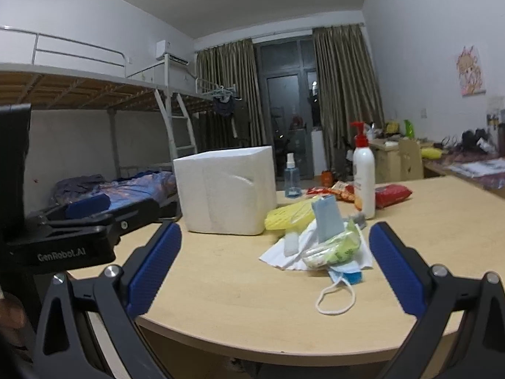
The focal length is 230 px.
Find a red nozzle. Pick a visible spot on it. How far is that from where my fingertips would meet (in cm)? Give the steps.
Where the fingertips would meet: at (276, 219), depth ≈ 12.9 cm
Red nozzle: at (361, 140), depth ≈ 43.6 cm
Forward = object depth - fingertip depth = 43.6 - 12.9 = 30.7 cm
Right of the fingertips ≈ 17.6 cm
Down from the fingertips ≈ -7.1 cm
Total distance = sqrt(forward^2 + right^2 + down^2) = sqrt(30.7^2 + 17.6^2 + (-7.1)^2) = 36.1 cm
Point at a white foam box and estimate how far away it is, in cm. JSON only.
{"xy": [226, 188], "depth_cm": 41.9}
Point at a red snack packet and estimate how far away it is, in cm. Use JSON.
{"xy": [389, 195], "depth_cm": 47.4}
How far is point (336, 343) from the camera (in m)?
0.15
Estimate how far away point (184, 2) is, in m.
2.71
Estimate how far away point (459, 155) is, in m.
0.88
